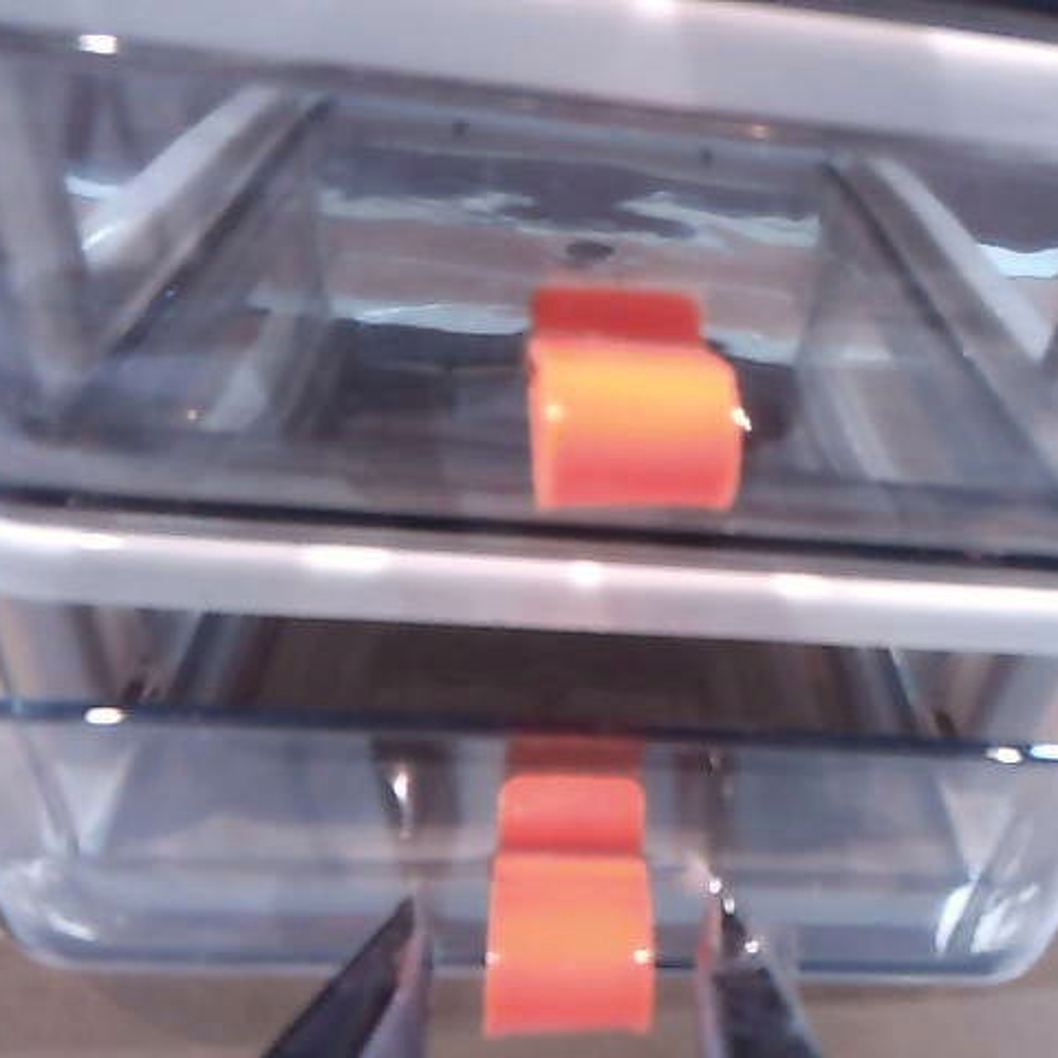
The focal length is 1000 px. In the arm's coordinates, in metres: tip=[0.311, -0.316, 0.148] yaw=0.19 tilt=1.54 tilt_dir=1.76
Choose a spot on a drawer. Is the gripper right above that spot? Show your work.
Drawer: at (569, 849)
Going straight down, the gripper lands at: (557, 995)
Offset right in the picture ≈ -0.001 m
Offset up in the picture ≈ 0.016 m
Picture right, in the arm's axes = (cos(yaw), sin(yaw)) = (cos(0.19), sin(0.19)) = (0.982, 0.189)
Picture up, in the arm's axes = (-sin(yaw), cos(yaw)) = (-0.189, 0.982)
Move = offset right * picture right + offset up * picture up = -0.001 * (0.982, 0.189) + 0.016 * (-0.189, 0.982) = (-0.004, 0.016) m
Goal = tip + move = (0.311, -0.316) + (-0.004, 0.016) = (0.307, -0.300) m
Distance to move = sqrt((-0.004)^2 + 0.016^2) = 0.016 m
Lined up (within 0.02 m)? 0.016 < 0.02, so yes
